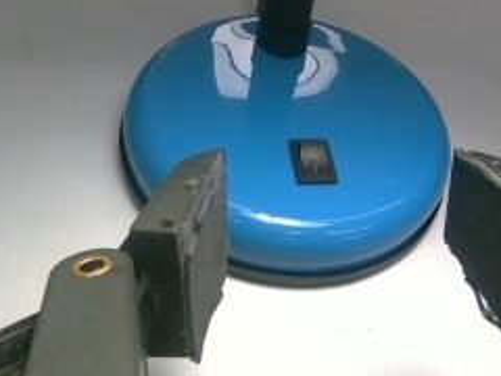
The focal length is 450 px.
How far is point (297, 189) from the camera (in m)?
0.163
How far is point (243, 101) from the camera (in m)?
0.186
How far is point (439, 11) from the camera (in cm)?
31.5
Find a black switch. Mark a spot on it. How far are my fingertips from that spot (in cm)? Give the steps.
Where the fingertips would meet: at (330, 207), depth ≈ 11.4 cm
Black switch: at (312, 155), depth ≈ 17.2 cm
Forward = object depth − fingertip depth = 17.2 − 11.4 = 5.8 cm
Right of the fingertips ≈ -0.2 cm
Down from the fingertips ≈ -1.6 cm
Total distance = √(forward² + right² + down²) = √(5.8² + (-0.2)² + (-1.6)²) = 6.0 cm
